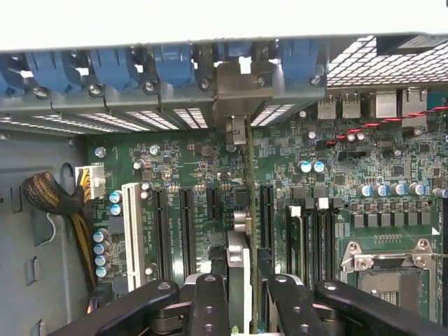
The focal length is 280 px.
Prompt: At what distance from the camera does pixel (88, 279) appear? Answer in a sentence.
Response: From the lens, pixel (88, 279) is about 21.0 centimeters away.

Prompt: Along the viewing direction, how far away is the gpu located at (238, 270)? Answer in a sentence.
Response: The gpu located at (238, 270) has a depth from the camera of 13.2 centimeters.

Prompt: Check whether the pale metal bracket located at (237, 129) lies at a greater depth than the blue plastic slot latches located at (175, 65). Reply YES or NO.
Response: YES.

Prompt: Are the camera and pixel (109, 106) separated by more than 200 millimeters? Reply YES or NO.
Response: NO.

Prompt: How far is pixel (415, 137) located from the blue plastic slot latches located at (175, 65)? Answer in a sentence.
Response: The segment joining pixel (415, 137) and the blue plastic slot latches located at (175, 65) has a length of 20.5 centimeters.

